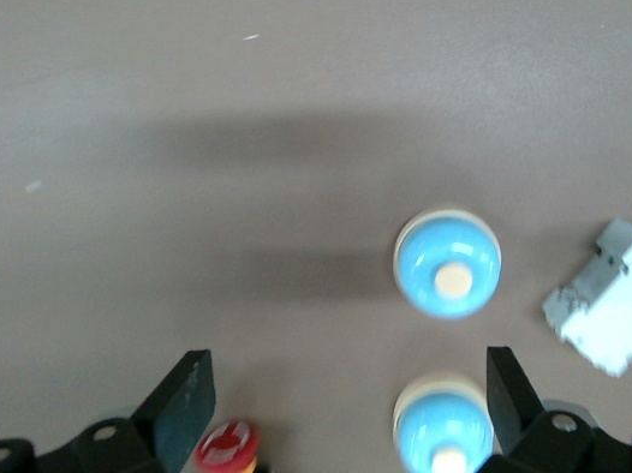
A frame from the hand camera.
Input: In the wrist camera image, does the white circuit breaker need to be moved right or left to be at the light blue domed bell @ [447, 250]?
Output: Left
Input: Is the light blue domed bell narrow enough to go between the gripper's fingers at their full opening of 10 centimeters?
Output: Yes
